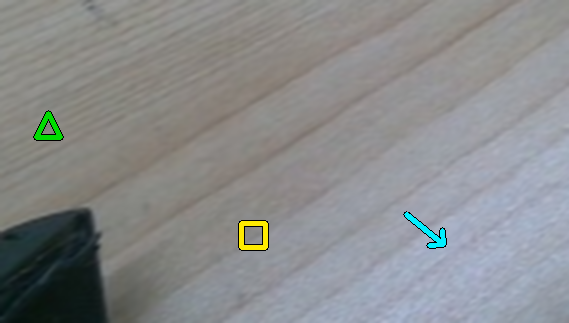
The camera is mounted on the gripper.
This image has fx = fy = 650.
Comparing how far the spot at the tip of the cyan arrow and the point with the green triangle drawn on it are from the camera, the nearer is the spot at the tip of the cyan arrow.
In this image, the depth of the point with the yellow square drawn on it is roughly 10.9 centimeters.
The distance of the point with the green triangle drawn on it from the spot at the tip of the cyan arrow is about 7.5 centimeters.
